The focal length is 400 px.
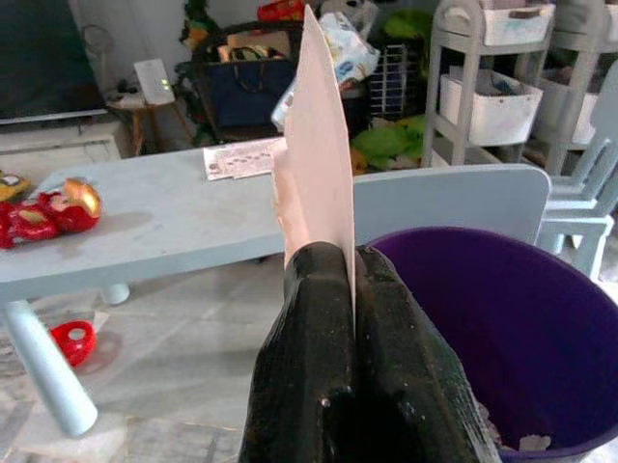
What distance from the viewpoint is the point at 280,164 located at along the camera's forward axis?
0.148 metres

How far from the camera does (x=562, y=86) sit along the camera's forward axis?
126.7 centimetres

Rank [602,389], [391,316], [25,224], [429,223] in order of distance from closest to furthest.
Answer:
[391,316] → [602,389] → [429,223] → [25,224]

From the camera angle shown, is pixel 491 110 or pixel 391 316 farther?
pixel 491 110

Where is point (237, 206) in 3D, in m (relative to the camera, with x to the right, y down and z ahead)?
(-0.159, -0.050, 0.830)

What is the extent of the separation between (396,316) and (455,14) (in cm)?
145.3

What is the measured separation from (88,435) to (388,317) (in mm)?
1093

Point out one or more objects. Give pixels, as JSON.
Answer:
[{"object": "white paper strip", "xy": [320, 155]}]

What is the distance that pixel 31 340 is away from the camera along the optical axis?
761 millimetres

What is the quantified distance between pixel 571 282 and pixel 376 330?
17.18 inches

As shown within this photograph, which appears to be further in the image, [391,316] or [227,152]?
[227,152]

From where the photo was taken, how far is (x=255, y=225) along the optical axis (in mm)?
763

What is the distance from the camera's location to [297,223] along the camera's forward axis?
140mm

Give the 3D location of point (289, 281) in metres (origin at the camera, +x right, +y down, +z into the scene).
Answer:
(-0.005, 0.011, 0.085)

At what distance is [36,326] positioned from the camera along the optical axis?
30.18 inches

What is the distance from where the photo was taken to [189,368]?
1.039 metres

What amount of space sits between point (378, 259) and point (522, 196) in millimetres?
537

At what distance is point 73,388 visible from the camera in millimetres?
862
